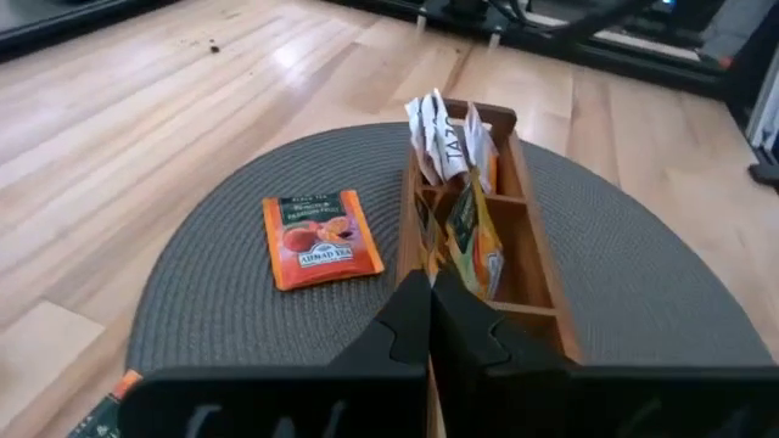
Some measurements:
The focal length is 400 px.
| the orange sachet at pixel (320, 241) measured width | 63 millimeters. |
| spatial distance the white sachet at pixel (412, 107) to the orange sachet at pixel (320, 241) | 105 millimeters. |
